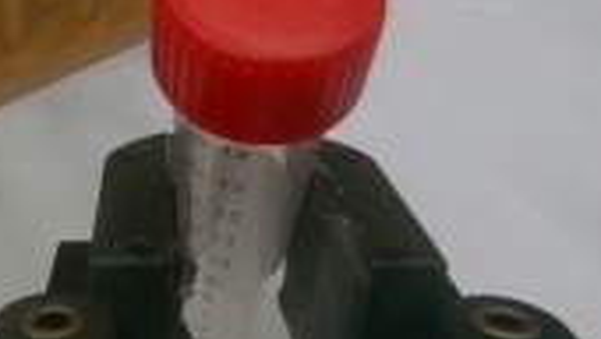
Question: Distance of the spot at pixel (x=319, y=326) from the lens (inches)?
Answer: 3.3in

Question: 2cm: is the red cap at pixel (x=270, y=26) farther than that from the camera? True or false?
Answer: true

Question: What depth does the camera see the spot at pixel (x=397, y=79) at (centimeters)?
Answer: 31.0cm

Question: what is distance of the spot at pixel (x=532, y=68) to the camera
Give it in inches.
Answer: 12.9in

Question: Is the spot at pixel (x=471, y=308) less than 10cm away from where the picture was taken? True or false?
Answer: true

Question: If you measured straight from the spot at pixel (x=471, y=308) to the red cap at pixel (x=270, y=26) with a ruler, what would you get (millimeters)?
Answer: 34mm

